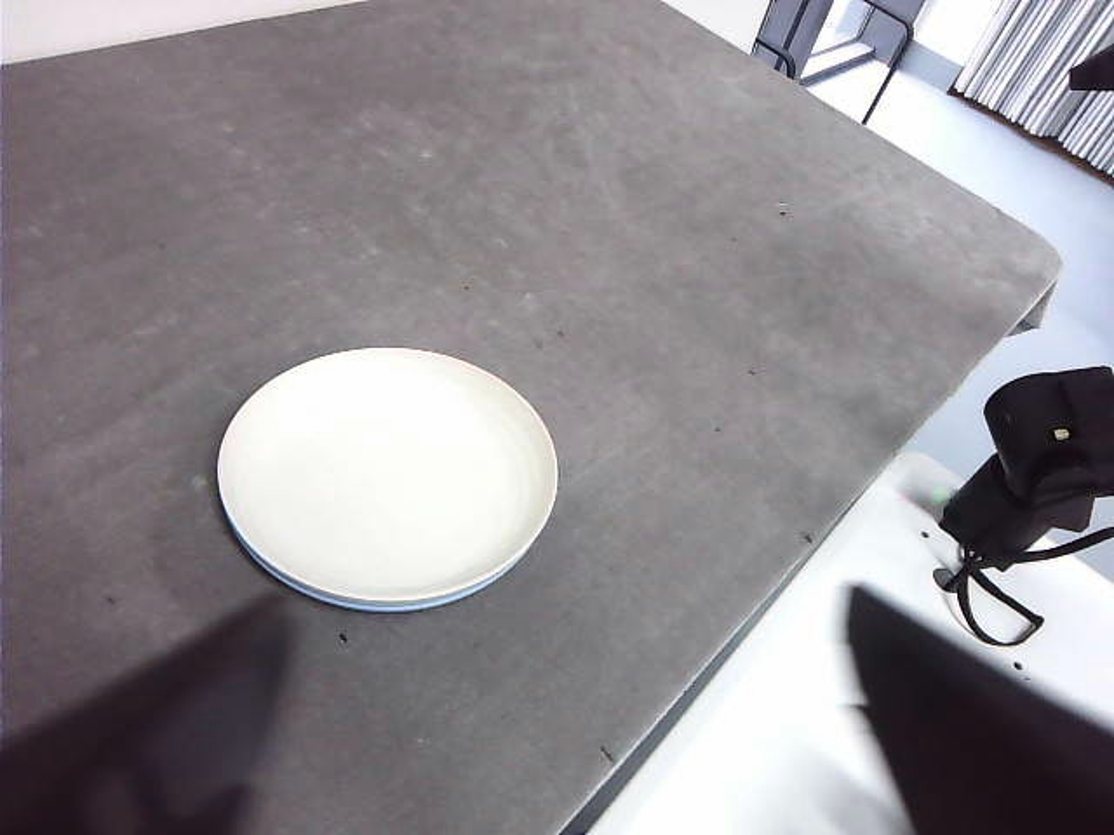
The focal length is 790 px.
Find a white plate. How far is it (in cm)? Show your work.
Pixel: (389, 474)
Opposite edges: (218, 479), (556, 479)
Size in the image = 556 - 218 = 338 px
Real size ≈ 20.9 cm
Depth = focal length · real size / size in the image = 790 · 20.9 / 338 = 48.8 cm
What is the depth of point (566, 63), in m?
0.946
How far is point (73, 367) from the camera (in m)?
0.515
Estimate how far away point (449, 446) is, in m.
0.535
